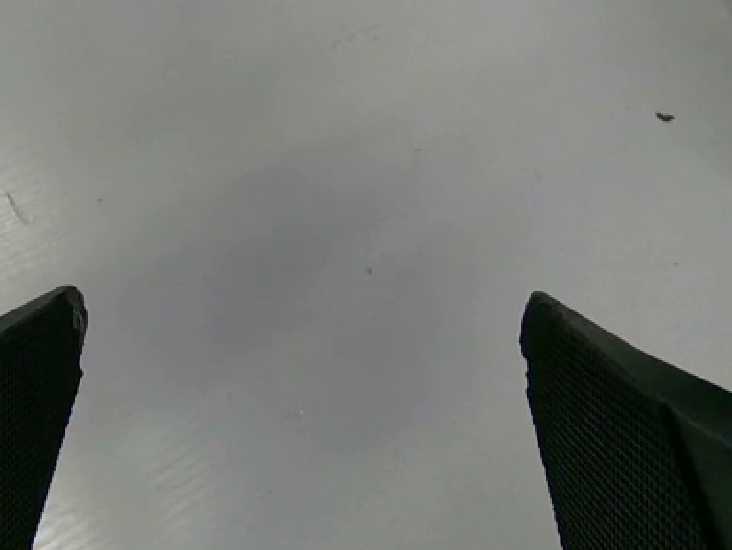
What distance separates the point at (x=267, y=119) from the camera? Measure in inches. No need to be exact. ~14in
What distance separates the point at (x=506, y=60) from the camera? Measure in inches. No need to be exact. ~15in
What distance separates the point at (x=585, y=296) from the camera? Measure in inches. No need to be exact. ~16in
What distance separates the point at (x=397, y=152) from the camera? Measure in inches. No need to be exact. ~14in
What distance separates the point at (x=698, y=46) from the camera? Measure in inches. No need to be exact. ~17in
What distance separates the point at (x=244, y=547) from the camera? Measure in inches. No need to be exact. ~14in
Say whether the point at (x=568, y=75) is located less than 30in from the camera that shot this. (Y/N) Y
